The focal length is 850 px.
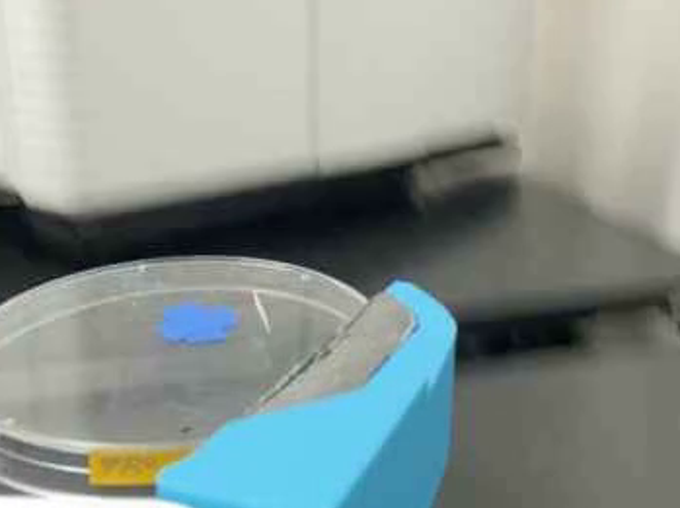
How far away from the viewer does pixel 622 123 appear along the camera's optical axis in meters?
0.511

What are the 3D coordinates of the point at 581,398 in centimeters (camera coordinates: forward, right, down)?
(25.3, 7.3, 4.4)

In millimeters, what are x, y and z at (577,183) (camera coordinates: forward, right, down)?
(563, 161, -48)

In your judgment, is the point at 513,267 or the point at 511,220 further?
the point at 511,220

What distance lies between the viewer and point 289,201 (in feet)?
1.393

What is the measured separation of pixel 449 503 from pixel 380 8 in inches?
11.14

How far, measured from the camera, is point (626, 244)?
0.415m

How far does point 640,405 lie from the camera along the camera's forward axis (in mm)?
248

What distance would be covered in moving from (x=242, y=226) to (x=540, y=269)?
0.158 meters

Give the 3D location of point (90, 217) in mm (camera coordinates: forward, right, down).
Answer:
(357, -100, -15)

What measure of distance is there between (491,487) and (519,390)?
5.2cm

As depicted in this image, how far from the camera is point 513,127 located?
0.526 meters

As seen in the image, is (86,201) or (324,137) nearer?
(86,201)

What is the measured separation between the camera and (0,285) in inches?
15.18

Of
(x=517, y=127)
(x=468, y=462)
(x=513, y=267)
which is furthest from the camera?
(x=517, y=127)

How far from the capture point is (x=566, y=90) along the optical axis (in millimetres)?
565

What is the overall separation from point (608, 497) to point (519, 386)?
0.059 metres

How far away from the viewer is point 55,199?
34.9 centimetres

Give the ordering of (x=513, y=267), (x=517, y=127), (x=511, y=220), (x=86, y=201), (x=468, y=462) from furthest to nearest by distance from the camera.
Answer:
(x=517, y=127), (x=511, y=220), (x=513, y=267), (x=86, y=201), (x=468, y=462)

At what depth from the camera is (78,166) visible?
0.343m

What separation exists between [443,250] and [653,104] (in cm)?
17.4

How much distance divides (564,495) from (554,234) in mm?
239
